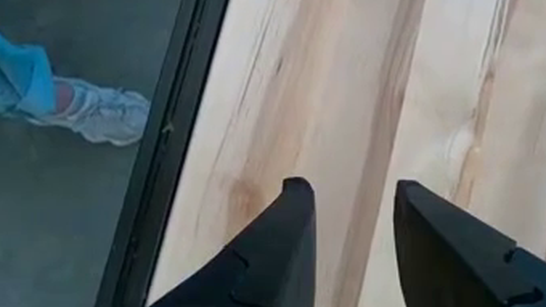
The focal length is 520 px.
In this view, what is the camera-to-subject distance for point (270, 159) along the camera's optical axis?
9.85 inches

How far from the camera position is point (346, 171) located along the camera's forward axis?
251 millimetres

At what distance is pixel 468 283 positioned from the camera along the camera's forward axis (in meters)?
0.068

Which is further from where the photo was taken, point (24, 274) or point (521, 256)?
point (24, 274)

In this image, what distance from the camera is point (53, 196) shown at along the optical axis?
1007 millimetres

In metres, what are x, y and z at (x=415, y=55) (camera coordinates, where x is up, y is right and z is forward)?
(0.049, 0.072, 0.255)

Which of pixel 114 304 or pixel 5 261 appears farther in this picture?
pixel 5 261

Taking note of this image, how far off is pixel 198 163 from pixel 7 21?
91.9cm

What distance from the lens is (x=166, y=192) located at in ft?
0.811

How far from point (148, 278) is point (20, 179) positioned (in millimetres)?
865

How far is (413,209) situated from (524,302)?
31 mm

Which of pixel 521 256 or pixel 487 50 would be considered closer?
pixel 521 256

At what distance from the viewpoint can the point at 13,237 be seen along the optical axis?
3.295 ft

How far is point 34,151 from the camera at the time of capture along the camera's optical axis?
100.9 cm

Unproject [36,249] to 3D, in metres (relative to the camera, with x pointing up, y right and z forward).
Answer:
(-0.174, -0.431, 1.003)

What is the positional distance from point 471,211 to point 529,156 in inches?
1.64

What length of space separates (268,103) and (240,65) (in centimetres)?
2.3

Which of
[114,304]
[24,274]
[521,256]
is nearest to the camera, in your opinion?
[521,256]

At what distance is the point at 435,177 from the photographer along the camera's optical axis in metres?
0.253

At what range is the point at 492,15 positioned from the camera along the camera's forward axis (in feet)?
0.846

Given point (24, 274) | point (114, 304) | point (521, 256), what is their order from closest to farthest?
point (521, 256), point (114, 304), point (24, 274)

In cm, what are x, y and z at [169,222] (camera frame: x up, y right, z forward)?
(-3.1, -4.7, 24.7)

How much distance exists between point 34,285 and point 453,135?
94.3 centimetres
